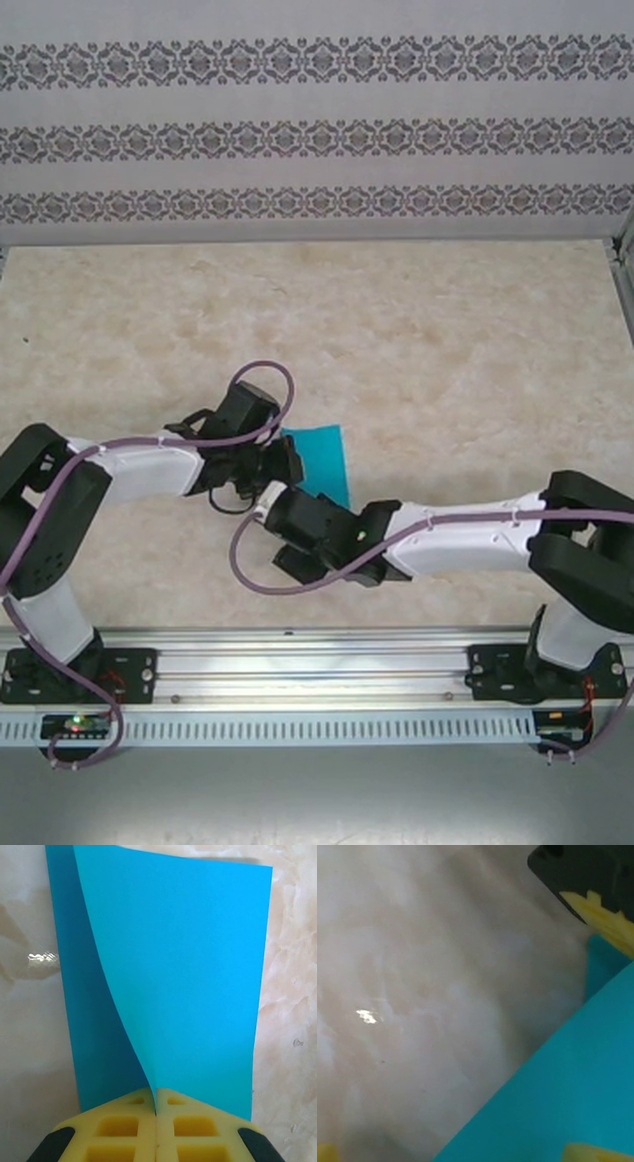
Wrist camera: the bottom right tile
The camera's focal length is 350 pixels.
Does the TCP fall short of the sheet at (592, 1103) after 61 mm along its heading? nope
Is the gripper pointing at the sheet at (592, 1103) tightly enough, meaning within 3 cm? nope
